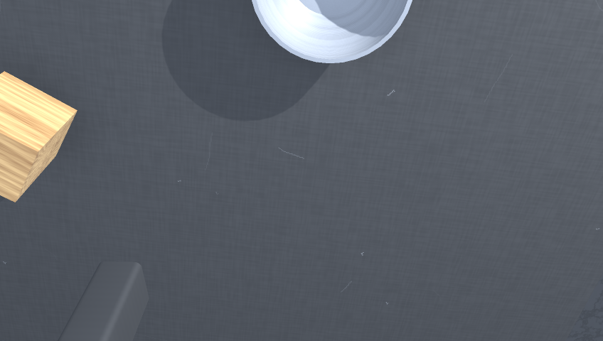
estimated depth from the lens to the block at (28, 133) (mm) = 372
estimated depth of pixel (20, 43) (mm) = 398
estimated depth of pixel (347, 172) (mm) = 450
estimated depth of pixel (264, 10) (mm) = 354
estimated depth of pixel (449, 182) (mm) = 453
